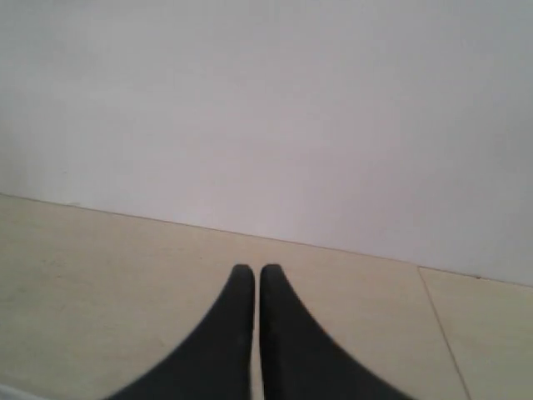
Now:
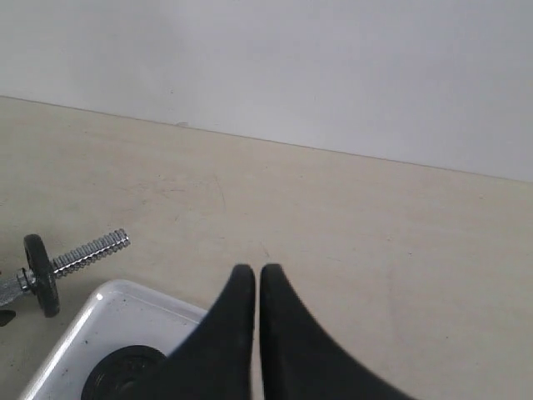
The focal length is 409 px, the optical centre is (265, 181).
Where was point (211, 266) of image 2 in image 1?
[98, 361]
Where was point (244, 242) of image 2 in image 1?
[137, 330]
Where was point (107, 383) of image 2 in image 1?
out of view
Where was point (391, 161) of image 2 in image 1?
[286, 238]
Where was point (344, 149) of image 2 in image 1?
[242, 227]
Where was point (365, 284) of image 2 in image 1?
hidden
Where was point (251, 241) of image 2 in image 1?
[146, 328]
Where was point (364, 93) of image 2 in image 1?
[258, 177]
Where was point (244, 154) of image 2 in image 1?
[142, 234]
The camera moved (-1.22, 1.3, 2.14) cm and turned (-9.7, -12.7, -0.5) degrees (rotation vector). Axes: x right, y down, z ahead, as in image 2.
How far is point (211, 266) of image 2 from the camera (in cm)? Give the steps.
Same point in image 1: (98, 361)
Lens distortion: small
With the camera's turn undone = (98, 361) rotated by (9.7, 12.7, 0.5) degrees = (202, 274)
Disparity in x = 202 − 211 = -9 px, too small to triangulate
Estimated depth ≈ 52.1 cm
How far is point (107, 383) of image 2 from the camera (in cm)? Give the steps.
Same point in image 1: out of view, so can't triangulate
Estimated depth ≈ 41.1 cm
